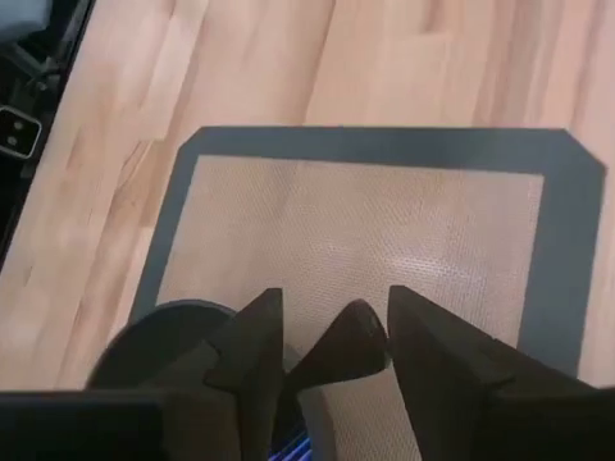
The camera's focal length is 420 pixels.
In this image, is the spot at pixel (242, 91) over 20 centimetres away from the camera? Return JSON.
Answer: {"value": true}
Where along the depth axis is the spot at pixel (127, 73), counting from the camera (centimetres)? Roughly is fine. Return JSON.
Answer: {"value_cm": 42}
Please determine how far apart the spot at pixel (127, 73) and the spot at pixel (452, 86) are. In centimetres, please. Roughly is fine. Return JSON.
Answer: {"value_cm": 32}
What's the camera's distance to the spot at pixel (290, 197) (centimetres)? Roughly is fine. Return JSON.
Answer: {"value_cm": 29}
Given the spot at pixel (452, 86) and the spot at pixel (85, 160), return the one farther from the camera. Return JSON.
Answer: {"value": "spot at pixel (85, 160)"}
